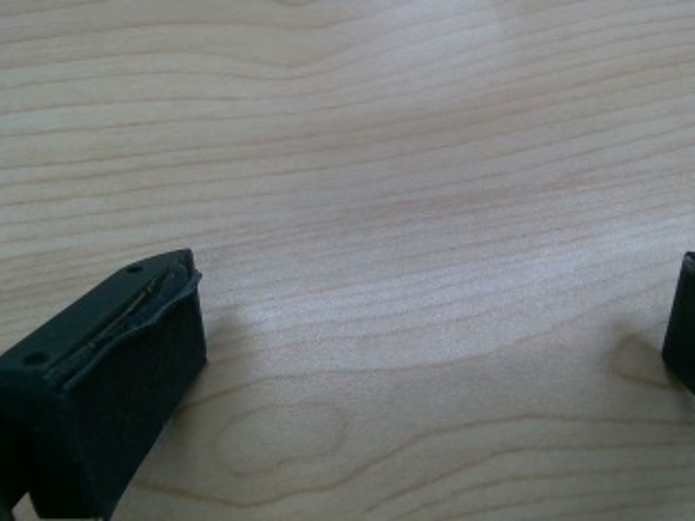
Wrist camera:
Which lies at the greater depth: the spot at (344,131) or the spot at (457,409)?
spot at (344,131)

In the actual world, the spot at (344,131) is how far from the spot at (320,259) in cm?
3.5

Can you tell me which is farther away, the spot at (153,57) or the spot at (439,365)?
spot at (153,57)

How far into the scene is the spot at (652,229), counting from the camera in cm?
10.9

